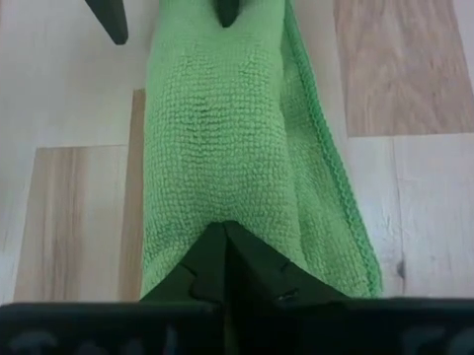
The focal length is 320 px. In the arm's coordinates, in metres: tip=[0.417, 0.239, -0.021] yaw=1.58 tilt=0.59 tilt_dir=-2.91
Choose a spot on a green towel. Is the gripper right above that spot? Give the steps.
Green towel: at (244, 163)
Going straight down, the gripper lands at: (222, 233)
Gap right in the image ≈ 0.008 m
Gap up in the image ≈ 0.022 m
Image right, in the arm's axes = (cos(yaw), sin(yaw)) = (cos(1.58), sin(1.58)) = (-0.009, 1.000)
Image up, in the arm's axes = (-sin(yaw), cos(yaw)) = (-1.000, -0.009)
Move = gap right × image right + gap up × image up = 0.008 × (-0.009, 1.000) + 0.022 × (-1.000, -0.009) = (-0.022, 0.008) m
Target = tip + move = (0.417, 0.239) + (-0.022, 0.008) = (0.395, 0.247) m
Length of the move = √((-0.022)² + 0.008²) = 0.023 m
Lined up (within 0.02 m)? 0.023 ≥ 0.02, so no
